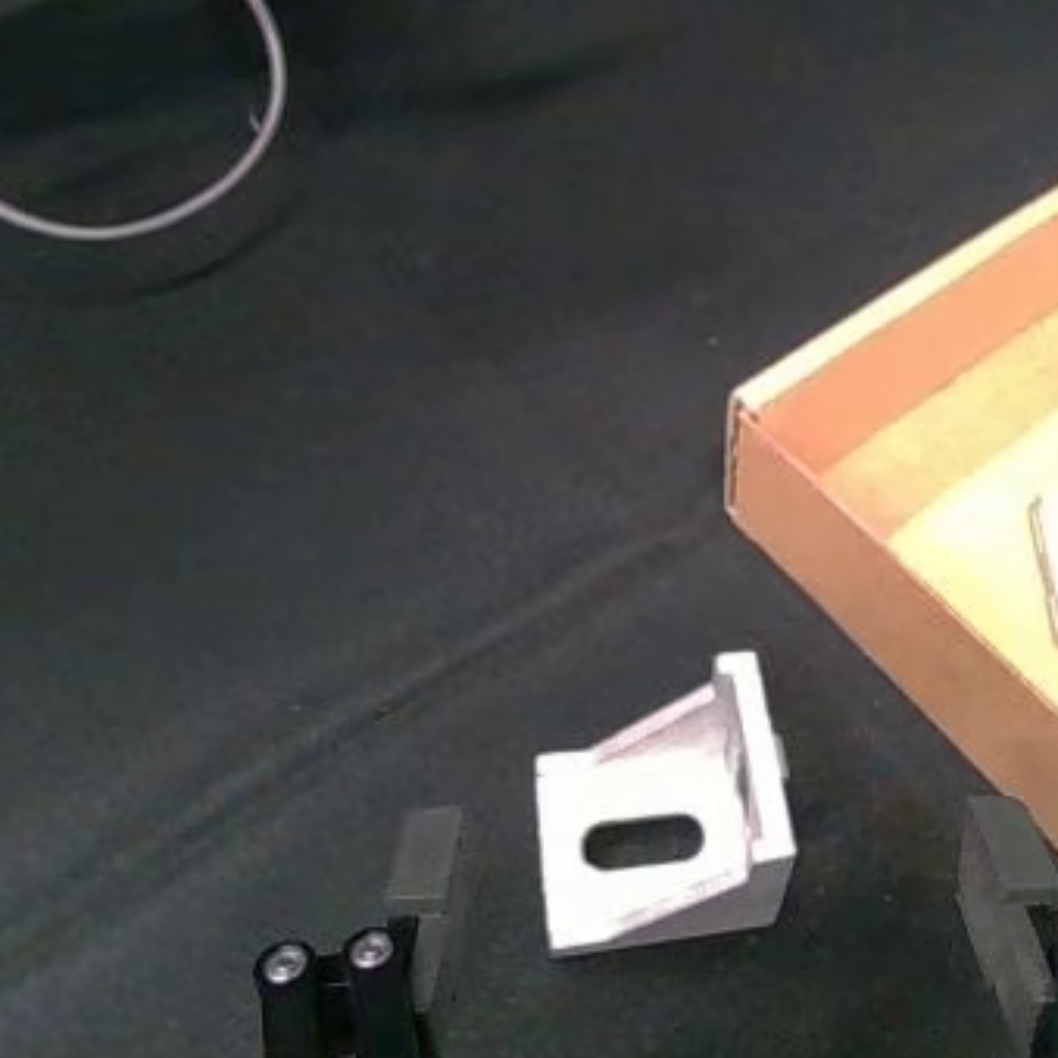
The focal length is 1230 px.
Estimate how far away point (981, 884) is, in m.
0.152
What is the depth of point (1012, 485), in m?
0.272
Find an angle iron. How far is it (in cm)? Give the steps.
Location: (663, 813)
Edge pixels: (646, 715), (678, 937)
Size in pixels = sqrt((678 - 646)^2 + (937 - 715)^2) = 224 px
Physical size ≈ 3.7 cm
Depth = focal length * physical size / size in pixels = 1230 * 3.7 / 224 = 20.3 cm
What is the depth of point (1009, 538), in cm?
26.4
